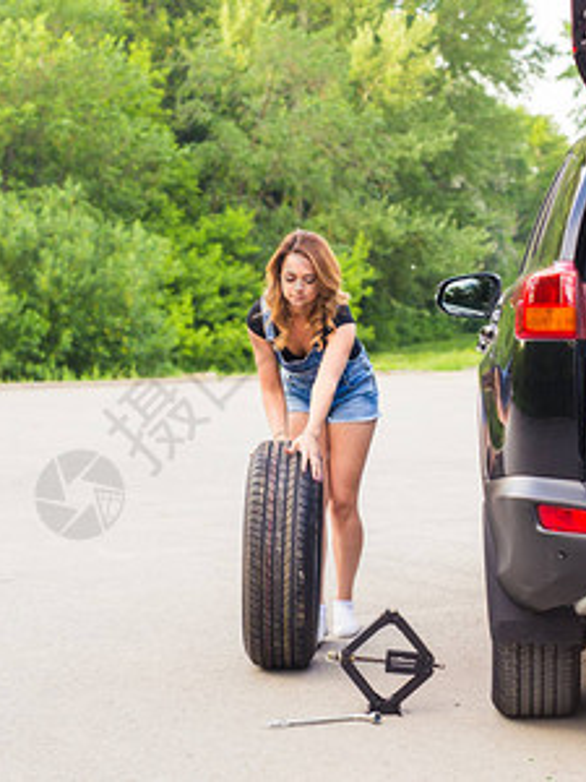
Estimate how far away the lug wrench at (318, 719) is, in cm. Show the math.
Edge pixels: (268, 723), (382, 717)
Actual size parallel to the image plane ≈ 34.4 cm
Apparent size = √((382 − 268)² + (723 − 717)²) = 114 px
Focal length ≈ 1670 px
Depth = focal length × actual size ÷ apparent size = 1670 × 34.4 ÷ 114 = 503.9 cm
